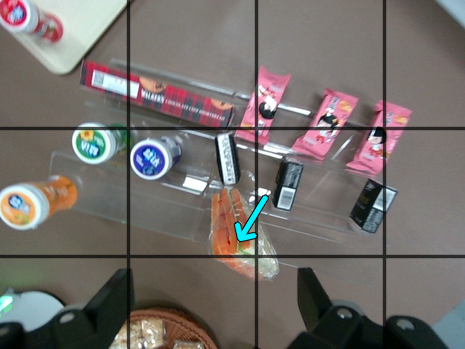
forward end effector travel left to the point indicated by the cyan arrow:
16 centimeters
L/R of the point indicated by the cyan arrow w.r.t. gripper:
right
